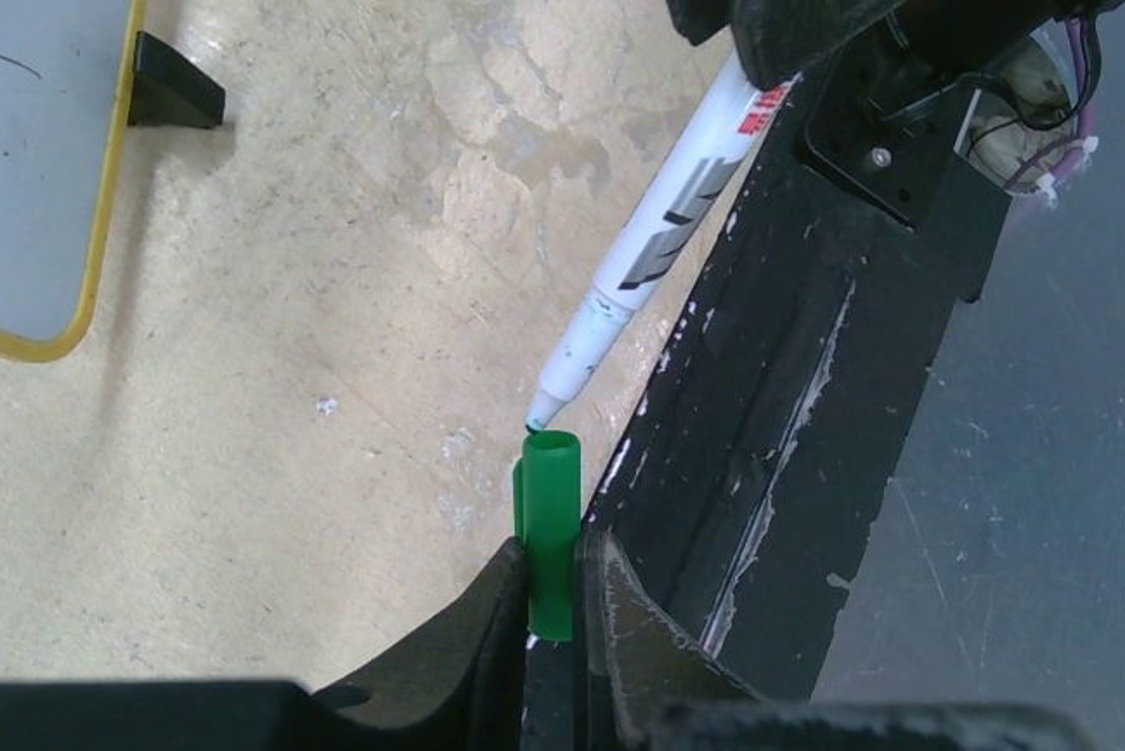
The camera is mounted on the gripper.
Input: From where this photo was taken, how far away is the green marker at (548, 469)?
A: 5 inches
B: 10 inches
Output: A
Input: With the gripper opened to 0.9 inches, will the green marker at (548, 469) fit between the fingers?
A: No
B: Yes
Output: B
